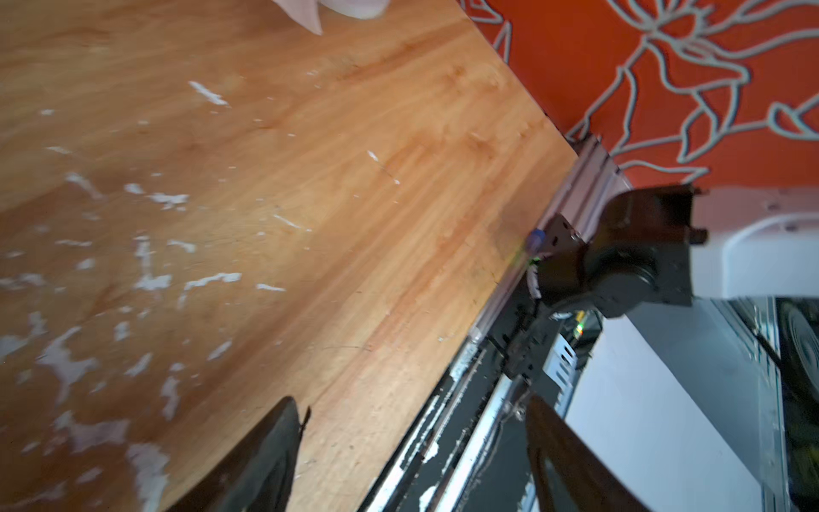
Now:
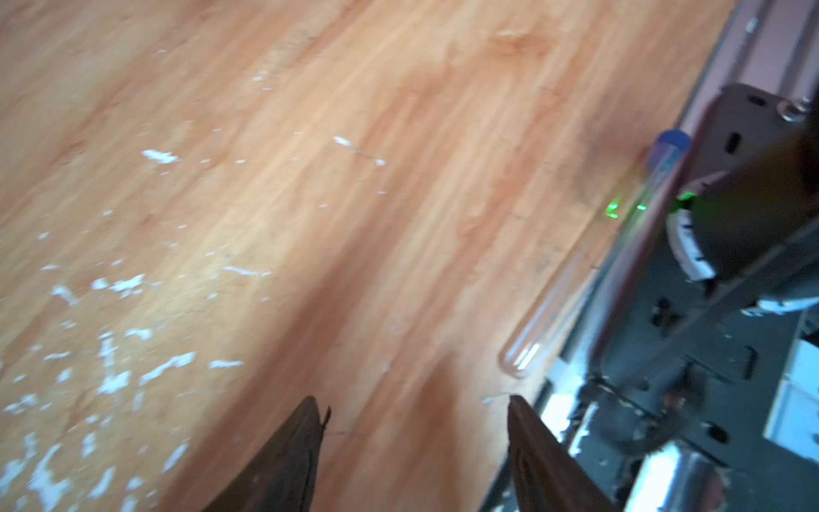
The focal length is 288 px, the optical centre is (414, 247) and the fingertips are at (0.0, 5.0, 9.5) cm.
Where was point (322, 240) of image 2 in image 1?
[353, 220]
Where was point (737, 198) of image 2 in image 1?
[554, 266]
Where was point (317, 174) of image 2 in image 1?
[353, 172]
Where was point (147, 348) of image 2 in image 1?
[192, 260]
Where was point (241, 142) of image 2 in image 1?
[293, 119]
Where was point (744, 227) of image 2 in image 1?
[556, 279]
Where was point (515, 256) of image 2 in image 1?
[463, 266]
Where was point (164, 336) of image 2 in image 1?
[210, 254]
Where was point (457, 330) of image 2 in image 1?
[429, 298]
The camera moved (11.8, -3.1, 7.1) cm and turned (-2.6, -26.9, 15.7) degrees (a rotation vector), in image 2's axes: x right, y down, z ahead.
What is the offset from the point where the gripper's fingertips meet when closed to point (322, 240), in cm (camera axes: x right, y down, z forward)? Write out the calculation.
Same point in image 1: (353, 220)
Lens distortion: small
Without the rotation = (353, 220) rotated by (2.6, 26.9, -15.7) degrees = (482, 205)
Disparity in x = 482 − 322 = 160 px
Pixels from centre = 482 − 414 = 68 px
Depth = (focal length × move right − pixels from centre × move ahead) / disparity = (288 × 11.8 − 68 × 7.1) / 160 = (3398.4 − 482.8) / 160 = 2915.6 / 160 = 18.2 cm
Right of the camera = (x − centre x) × depth / focal length = (322 − 414) × 18.2 / 288 = -5.8 cm
Down from the camera = (y − centre y) × depth / focal length = (240 − 247) × 18.2 / 288 = -0.4 cm
Offset = (right, down, depth) − fingertips = (-5.8, -0.4, 18.2) − (0.0, 5.0, 9.5) = (-5.8, -5.4, 8.7) cm
Would the fingertips close on that exact spot? no
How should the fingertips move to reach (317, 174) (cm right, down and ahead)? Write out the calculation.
Same point in image 1: (353, 172)
Lens distortion: small
Without the rotation = (353, 172) rotated by (2.6, 26.9, -15.7) degrees = (469, 159)
Disparity in x = 469 − 317 = 152 px
Pixels from centre = 469 − 414 = 55 px
Depth = (focal length × move right − pixels from centre × move ahead) / disparity = (288 × 11.8 − 55 × 7.1) / 152 = (3398.4 − 390.5) / 152 = 3007.9 / 152 = 19.8 cm
Right of the camera ≈ -6.7 cm
Down from the camera ≈ -4.7 cm
Offset = (right, down, depth) − fingertips = (-6.7, -4.7, 19.8) − (0.0, 5.0, 9.5) = (-6.7, -9.7, 10.3) cm
Would the fingertips close on that exact spot? no
